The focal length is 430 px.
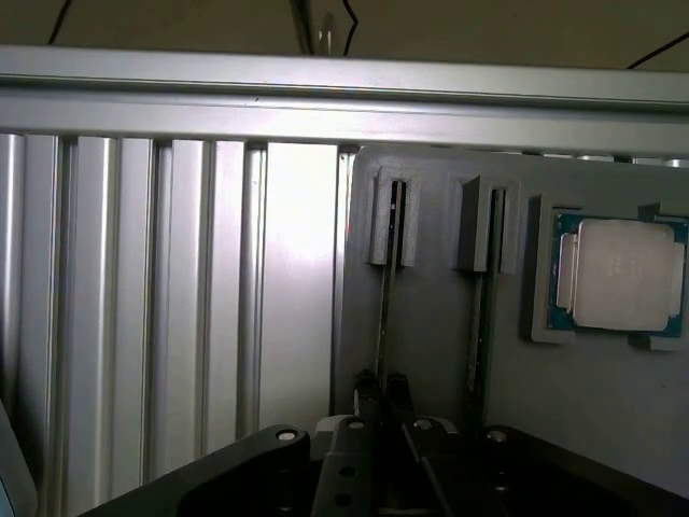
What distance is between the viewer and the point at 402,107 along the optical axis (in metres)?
0.18

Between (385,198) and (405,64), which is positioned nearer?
(385,198)

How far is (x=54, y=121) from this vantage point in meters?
0.18

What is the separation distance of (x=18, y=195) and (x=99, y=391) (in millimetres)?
89

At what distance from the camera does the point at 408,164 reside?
0.17 m

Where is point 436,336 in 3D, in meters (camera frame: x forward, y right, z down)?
(0.173, 0.038, 0.030)

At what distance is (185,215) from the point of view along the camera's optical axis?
17.9 centimetres

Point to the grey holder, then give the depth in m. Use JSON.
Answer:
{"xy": [431, 355], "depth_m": 0.173}

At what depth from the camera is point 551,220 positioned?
165mm

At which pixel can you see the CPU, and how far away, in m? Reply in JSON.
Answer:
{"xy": [620, 276], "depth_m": 0.160}

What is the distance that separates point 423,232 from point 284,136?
7.1 cm

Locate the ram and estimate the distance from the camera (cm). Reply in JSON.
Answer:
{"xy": [384, 312], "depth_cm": 16.9}

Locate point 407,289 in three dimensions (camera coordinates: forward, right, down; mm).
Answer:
(173, 26, 11)

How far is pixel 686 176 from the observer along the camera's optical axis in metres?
0.17

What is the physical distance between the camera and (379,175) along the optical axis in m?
0.15

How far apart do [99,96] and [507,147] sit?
6.98 inches

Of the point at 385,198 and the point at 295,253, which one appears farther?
the point at 295,253

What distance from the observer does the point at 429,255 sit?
173 millimetres

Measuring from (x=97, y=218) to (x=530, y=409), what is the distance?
0.20m

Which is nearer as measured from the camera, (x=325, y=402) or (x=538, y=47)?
(x=325, y=402)
